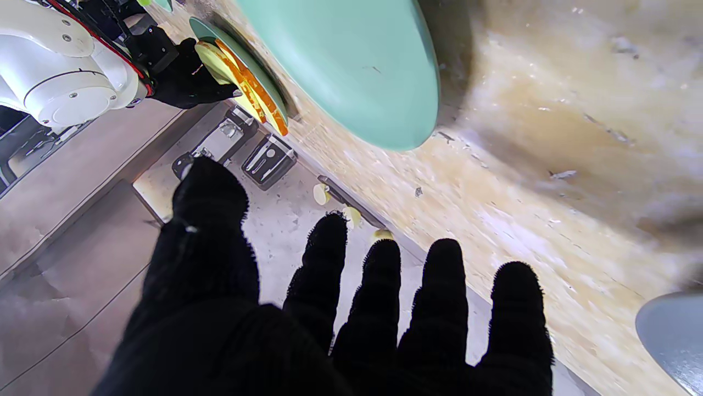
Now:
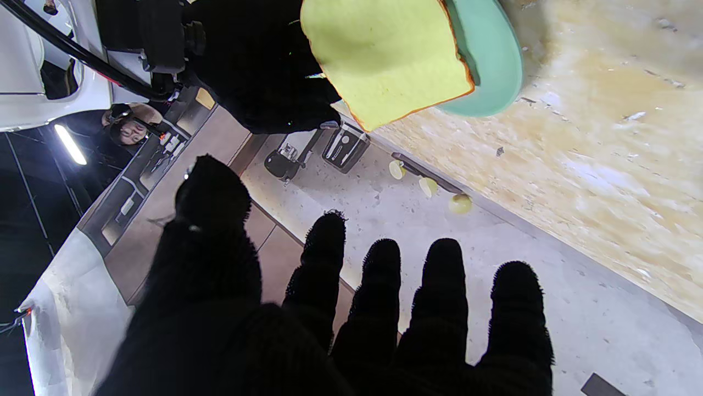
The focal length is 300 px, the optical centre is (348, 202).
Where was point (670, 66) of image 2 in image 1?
[619, 113]
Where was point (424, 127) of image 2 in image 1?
[346, 152]
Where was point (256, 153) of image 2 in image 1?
[164, 153]
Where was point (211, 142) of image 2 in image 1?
[114, 130]
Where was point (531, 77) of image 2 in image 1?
[449, 106]
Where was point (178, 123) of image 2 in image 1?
hidden
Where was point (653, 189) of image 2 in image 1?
[571, 262]
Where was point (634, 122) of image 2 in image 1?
[561, 182]
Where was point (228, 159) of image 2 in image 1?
[130, 153]
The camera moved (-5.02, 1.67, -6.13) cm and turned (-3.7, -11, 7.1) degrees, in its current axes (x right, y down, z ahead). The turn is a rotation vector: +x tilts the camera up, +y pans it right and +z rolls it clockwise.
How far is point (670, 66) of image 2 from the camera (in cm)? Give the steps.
Same point in image 1: (619, 113)
Lens distortion: too large to triangulate
Depth by eye ≈ 14.2 cm
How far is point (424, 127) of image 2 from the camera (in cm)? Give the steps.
Same point in image 1: (346, 152)
Lens distortion: small
Without the rotation = (346, 152) rotated by (3.7, 11, -7.1) degrees = (397, 128)
Disparity in x = 397 − 424 = -27 px
Pixels from centre = 397 − 348 = 49 px
Depth = (focal length × move right − pixels from centre × move ahead) / disparity = (300 × (-5.02) − 49 × (-6.13)) / (-27) = (-1506 − (-300.37)) / (-27) = -1205.63 / (-27) = 44.7 cm
